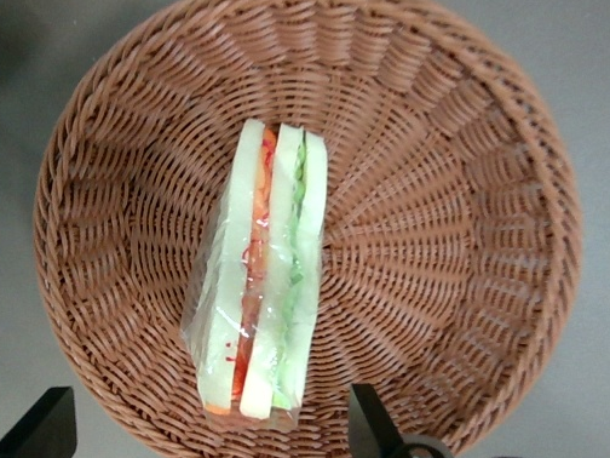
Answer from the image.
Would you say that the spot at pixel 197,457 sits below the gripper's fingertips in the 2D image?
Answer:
yes
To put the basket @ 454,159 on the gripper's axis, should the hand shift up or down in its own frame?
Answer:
up
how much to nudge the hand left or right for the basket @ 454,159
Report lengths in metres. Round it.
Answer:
0.12 metres to the right
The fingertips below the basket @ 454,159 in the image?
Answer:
yes
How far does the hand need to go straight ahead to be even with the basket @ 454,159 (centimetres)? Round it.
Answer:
12 centimetres
